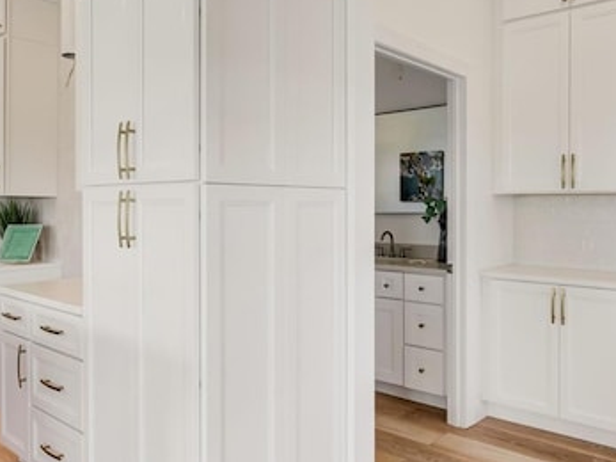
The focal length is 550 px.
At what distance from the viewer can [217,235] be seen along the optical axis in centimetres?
178

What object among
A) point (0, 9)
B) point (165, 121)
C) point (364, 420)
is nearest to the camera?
point (165, 121)

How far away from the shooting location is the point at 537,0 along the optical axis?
122 inches

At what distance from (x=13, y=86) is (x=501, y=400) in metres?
3.87

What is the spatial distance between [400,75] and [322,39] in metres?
2.40

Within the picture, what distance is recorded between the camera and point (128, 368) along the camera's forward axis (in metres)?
2.10

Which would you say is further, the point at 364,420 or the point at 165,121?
the point at 364,420

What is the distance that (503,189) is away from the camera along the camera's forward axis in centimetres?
327

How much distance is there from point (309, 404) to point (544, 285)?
1584 mm

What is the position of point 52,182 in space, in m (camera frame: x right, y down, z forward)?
(-1.80, -0.35, 4.45)

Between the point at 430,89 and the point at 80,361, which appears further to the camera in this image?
the point at 430,89

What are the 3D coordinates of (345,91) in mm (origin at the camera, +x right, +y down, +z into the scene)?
(157, -549, 2203)

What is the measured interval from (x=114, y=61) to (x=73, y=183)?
236cm

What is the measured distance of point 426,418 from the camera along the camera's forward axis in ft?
10.9

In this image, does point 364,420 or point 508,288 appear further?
point 508,288

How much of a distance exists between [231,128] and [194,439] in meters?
0.97

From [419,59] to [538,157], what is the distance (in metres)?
0.98

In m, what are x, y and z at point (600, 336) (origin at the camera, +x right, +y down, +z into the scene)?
(1.54, 0.56, 2.69)

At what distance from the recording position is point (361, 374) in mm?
2235

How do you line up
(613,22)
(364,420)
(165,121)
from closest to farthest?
(165,121) < (364,420) < (613,22)

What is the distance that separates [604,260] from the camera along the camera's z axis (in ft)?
10.3

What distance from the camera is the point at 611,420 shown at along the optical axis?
2660 millimetres

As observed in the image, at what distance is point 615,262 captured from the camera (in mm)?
3085
